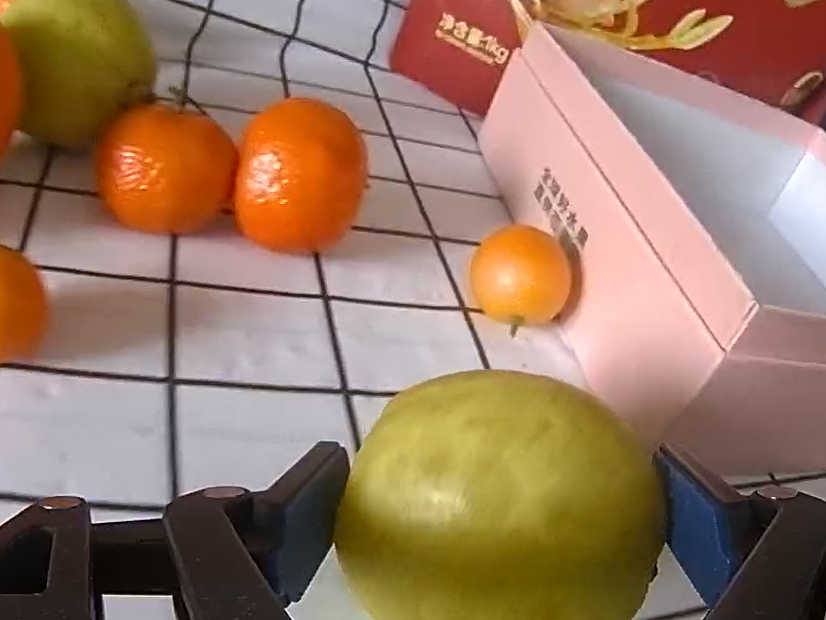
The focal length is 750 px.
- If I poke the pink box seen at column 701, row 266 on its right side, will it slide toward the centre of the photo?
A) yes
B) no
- A
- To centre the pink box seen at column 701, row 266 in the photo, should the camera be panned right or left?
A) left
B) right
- B
